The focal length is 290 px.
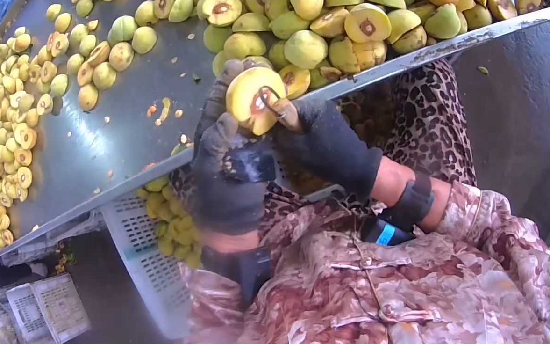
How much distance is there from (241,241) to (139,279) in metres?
0.579

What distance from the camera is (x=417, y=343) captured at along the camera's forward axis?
130 mm

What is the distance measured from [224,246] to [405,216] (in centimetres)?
20.4

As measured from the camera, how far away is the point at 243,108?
0.281 m

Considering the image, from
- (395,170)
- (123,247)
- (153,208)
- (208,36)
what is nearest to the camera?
(395,170)

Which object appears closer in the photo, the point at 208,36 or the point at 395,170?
the point at 395,170

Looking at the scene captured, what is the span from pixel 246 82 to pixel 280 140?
0.077 metres

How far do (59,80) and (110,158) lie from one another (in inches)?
11.74

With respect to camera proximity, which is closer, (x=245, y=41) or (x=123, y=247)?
(x=245, y=41)

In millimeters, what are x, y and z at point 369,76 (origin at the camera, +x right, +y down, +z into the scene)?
(137, -134, 379)

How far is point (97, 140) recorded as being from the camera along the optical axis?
0.565 m

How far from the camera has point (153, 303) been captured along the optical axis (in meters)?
0.721

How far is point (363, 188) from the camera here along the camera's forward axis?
27.8 centimetres

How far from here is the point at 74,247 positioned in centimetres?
102.6

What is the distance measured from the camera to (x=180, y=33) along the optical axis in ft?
1.660

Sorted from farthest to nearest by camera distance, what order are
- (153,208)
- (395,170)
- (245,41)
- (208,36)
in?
(153,208), (208,36), (245,41), (395,170)

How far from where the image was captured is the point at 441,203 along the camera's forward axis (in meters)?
0.265

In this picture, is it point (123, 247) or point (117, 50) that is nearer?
point (117, 50)

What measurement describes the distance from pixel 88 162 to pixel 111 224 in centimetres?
22.5

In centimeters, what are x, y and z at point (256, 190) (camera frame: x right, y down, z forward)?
(-2.0, 2.0, 31.0)

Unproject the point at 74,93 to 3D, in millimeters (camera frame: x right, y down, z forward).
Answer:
(-508, -204, 585)

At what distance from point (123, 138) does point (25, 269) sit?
1.334 metres

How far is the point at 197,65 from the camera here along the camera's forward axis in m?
0.494
